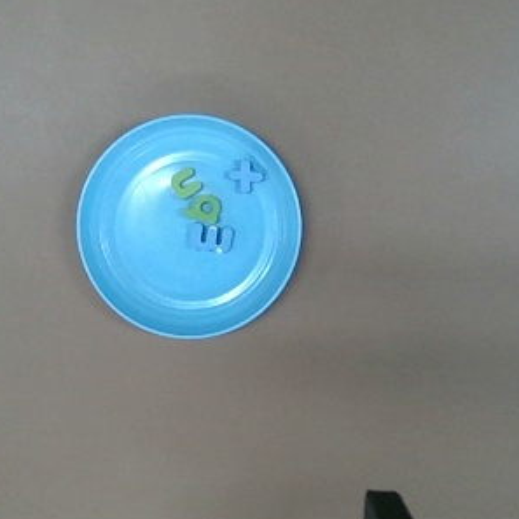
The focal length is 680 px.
Q: From this photo, how wide is the bright blue plate?
A: approximately 200 millimetres
